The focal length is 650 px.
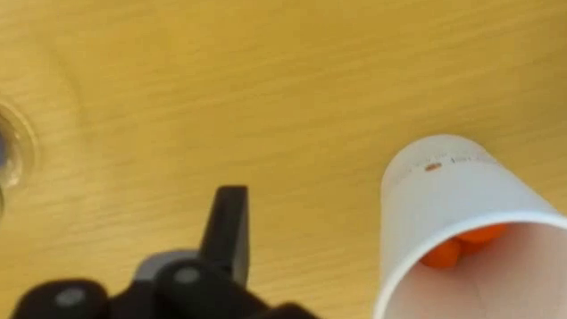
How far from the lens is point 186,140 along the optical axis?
0.318 m

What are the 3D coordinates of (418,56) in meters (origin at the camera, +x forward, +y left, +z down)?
(0.297, -0.062, -0.047)

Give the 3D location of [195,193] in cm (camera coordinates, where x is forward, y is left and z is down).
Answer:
(33.0, 4.4, 1.7)

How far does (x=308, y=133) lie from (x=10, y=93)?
0.142m

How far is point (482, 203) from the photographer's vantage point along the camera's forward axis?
0.707ft

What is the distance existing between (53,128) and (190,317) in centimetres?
23.6

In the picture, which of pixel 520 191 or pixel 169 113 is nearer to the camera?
pixel 520 191

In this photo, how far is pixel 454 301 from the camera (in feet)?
0.960

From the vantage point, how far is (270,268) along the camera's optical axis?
0.346m

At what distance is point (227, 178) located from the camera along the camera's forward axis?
326 millimetres

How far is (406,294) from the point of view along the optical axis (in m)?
0.275

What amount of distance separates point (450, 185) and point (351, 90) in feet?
0.266

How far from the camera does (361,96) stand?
1.004 ft

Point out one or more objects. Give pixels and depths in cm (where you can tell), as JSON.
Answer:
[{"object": "white cup", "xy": [443, 187], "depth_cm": 24.4}, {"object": "orange discs", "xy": [440, 254]}]

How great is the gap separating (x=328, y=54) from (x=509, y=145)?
0.099m

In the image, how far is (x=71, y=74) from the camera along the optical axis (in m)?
0.307

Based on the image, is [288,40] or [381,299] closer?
[381,299]
